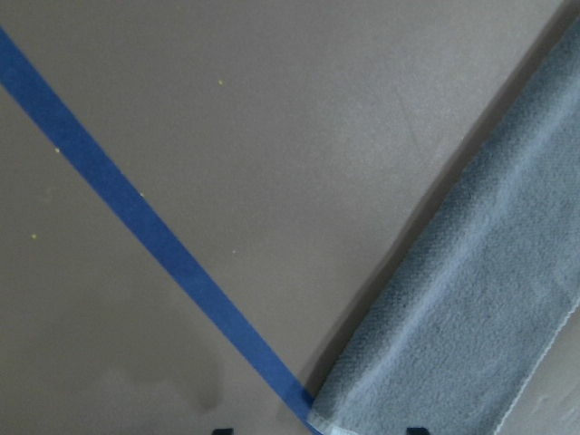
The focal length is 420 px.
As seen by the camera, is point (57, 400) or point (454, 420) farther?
point (454, 420)

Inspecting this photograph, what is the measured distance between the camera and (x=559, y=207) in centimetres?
22.1

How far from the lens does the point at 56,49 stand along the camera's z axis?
0.13 meters

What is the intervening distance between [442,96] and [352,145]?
0.05 metres

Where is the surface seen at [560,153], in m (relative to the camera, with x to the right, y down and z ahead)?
(0.140, -0.034, 0.217)

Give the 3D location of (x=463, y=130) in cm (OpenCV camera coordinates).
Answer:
(8.1, -4.1, 19.5)

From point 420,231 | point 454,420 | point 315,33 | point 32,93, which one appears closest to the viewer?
point 32,93

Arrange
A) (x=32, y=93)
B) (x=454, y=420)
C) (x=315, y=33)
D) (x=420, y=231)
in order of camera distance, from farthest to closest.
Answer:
(x=454, y=420) → (x=420, y=231) → (x=315, y=33) → (x=32, y=93)

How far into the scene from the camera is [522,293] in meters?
0.22

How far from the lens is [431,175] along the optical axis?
19.2cm

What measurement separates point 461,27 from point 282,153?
101 millimetres

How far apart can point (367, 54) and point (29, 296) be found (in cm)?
15.2

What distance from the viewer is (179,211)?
0.15 meters

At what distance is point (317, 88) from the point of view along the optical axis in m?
0.16

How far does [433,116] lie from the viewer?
188 mm

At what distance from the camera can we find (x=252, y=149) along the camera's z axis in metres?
0.16

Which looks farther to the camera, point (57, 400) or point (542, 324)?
point (542, 324)

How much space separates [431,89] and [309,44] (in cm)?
6.1

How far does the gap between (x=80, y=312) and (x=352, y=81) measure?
13.3 centimetres

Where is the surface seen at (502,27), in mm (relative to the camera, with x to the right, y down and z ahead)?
(99, -89, 194)

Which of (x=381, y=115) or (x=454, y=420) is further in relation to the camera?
(x=454, y=420)

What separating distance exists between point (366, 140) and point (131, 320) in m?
0.12

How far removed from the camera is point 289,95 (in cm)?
15.9
